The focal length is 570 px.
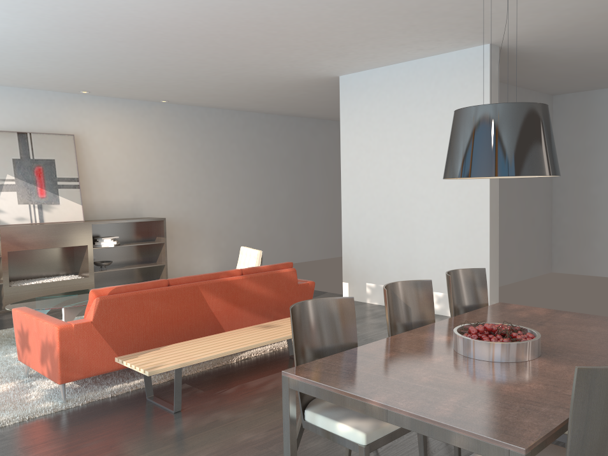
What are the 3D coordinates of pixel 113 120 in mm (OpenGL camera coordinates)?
(-3124, 1774, -9257)

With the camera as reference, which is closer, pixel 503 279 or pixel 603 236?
pixel 503 279

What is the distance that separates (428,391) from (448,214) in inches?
184

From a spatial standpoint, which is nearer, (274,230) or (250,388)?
(250,388)

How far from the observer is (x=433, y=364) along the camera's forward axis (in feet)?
8.89

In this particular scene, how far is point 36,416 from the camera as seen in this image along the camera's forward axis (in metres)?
3.97

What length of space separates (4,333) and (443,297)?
510 cm

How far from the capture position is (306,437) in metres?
3.57

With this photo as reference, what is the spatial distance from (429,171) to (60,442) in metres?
5.01

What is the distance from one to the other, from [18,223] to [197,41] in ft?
13.2

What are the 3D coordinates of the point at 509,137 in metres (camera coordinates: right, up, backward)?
(0.95, 0.42, -2.63)

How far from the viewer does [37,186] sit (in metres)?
8.20

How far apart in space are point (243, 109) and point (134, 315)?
7093mm

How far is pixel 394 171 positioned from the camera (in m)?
7.32

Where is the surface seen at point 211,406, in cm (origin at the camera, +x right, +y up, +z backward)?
(-67, -130, -411)

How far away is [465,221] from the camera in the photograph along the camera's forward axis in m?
6.63

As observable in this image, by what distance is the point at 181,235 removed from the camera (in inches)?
403

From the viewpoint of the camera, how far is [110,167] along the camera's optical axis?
9241 millimetres

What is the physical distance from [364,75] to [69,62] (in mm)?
3709

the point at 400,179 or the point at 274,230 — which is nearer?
the point at 400,179

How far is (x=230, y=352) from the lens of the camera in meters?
4.29

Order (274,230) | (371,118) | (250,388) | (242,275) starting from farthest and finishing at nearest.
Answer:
(274,230) > (371,118) > (242,275) > (250,388)

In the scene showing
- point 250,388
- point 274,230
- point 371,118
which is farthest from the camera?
point 274,230
